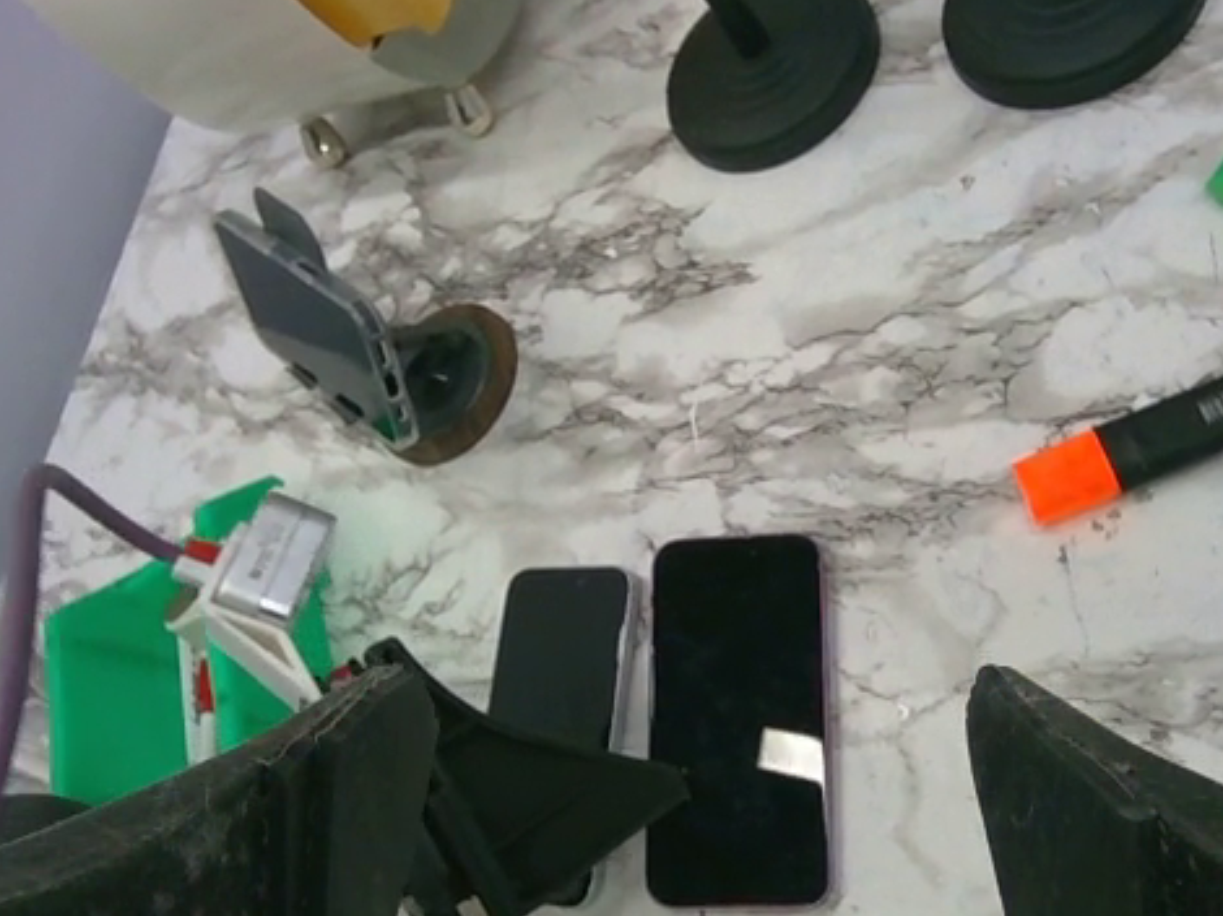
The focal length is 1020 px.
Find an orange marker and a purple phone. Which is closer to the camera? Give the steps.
Orange marker: pixel (1146, 446), depth ≈ 36.1 cm
Purple phone: pixel (740, 714), depth ≈ 40.9 cm
Compare the depths: 36.1 < 40.9
Answer: orange marker
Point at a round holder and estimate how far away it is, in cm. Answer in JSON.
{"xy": [740, 110], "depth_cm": 49.5}
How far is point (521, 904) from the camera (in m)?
0.332
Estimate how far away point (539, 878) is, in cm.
34.1
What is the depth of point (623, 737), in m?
0.439
